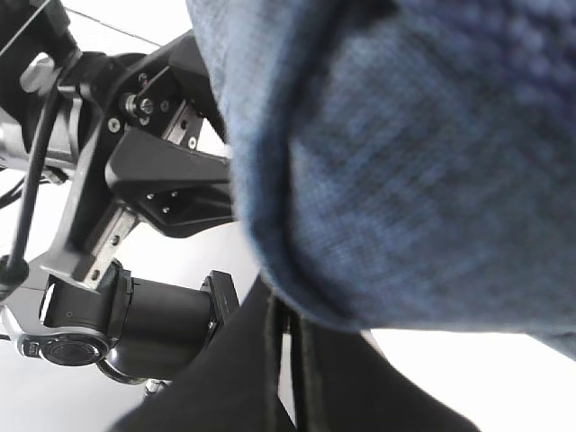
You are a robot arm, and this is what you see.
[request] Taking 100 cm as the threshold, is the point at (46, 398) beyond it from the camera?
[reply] no
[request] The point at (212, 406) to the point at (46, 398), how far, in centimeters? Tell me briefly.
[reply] Best guess: 79.2 cm.
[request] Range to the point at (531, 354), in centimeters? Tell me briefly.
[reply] 21.0 cm.
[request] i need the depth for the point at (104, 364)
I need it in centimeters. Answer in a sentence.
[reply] Its depth is about 46.2 cm.
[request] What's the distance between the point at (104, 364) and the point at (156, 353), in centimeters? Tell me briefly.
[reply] 5.4 cm
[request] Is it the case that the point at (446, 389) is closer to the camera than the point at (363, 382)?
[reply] no
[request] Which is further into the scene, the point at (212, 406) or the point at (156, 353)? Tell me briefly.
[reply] Farther: the point at (156, 353)
